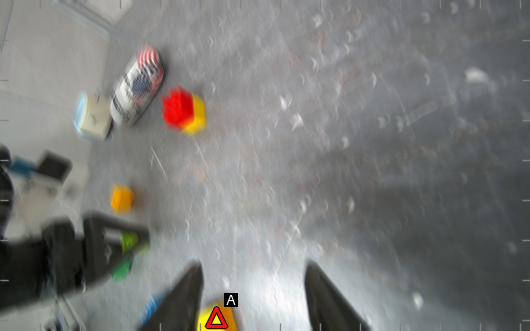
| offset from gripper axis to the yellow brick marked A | left by 4 cm and down by 11 cm |
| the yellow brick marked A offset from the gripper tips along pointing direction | 3 cm |
